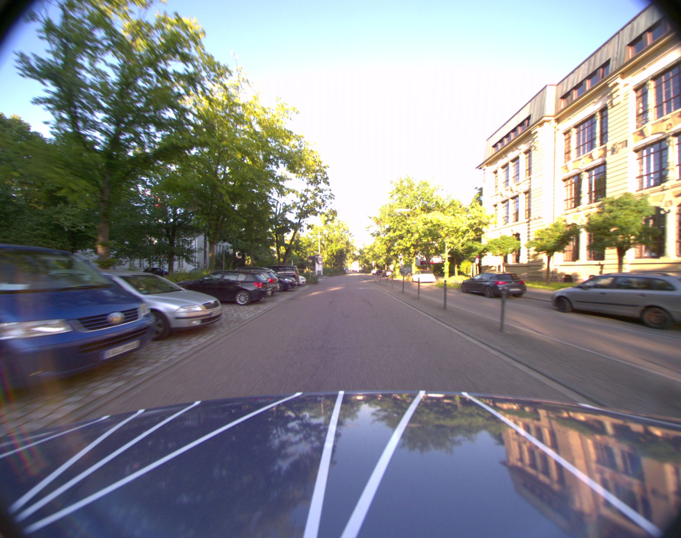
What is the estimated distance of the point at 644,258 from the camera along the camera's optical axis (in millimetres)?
17072

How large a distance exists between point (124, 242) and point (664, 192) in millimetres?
38208

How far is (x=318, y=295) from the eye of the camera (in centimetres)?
1476

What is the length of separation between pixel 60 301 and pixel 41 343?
0.76m

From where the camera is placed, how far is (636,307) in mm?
6770

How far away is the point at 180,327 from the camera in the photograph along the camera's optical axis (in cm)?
508

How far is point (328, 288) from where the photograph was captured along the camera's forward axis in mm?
19495

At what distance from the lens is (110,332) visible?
11.0ft

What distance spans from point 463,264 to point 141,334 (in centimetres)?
4541

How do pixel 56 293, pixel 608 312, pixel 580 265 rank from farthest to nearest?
pixel 580 265 → pixel 608 312 → pixel 56 293

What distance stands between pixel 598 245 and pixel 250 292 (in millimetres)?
18672

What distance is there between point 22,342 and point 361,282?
81.0 ft

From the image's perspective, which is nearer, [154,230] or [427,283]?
[154,230]

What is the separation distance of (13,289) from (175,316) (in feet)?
7.44

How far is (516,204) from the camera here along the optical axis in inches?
1127

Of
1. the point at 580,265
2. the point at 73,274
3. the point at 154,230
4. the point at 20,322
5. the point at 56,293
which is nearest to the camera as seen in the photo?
the point at 20,322

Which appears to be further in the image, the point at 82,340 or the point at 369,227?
the point at 369,227

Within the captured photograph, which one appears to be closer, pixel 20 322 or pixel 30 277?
pixel 20 322

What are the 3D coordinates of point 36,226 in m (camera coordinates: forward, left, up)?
(21.75, 27.78, 4.07)

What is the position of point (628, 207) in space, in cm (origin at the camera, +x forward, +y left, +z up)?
(1280, -1533, 344)

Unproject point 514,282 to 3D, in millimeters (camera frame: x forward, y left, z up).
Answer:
(12596, -9080, -574)

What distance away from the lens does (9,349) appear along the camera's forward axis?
2.59 m

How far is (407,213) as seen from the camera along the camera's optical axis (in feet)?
106
